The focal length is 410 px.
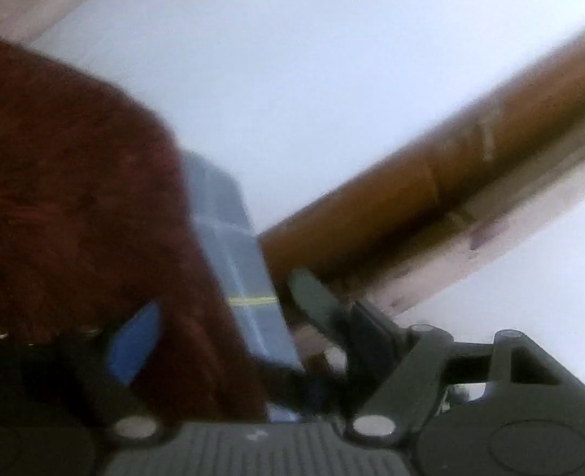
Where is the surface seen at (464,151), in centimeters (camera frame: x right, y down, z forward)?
(37.2, -17.9, 81.0)

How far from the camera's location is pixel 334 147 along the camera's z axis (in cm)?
68.3

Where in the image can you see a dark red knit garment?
(16, 185)

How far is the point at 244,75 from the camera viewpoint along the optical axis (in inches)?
19.69

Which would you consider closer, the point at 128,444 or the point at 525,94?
the point at 128,444

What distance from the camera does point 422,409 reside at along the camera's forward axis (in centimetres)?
6.7

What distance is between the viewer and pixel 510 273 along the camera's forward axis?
1093mm

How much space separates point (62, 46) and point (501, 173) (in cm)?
95.9

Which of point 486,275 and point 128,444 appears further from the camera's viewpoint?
point 486,275

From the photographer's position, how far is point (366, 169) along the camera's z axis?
75.9 centimetres

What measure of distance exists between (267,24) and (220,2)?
0.246 feet

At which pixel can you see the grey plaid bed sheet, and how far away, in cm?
(228,240), 50.9 cm

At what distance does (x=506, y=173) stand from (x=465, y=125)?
0.866 ft

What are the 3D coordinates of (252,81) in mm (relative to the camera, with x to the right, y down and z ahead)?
(-51, -207, 513)

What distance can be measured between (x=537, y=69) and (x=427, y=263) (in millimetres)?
551

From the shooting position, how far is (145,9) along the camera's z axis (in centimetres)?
34.8

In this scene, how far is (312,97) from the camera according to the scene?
575 mm

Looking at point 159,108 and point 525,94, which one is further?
point 525,94

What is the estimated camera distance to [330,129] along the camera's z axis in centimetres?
64.6
